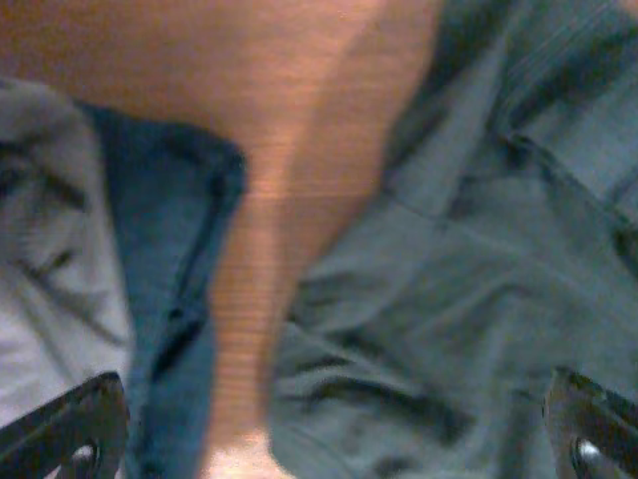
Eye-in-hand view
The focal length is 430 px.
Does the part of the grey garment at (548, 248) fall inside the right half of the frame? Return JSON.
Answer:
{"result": "yes"}
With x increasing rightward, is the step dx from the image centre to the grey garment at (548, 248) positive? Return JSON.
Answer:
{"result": "yes"}
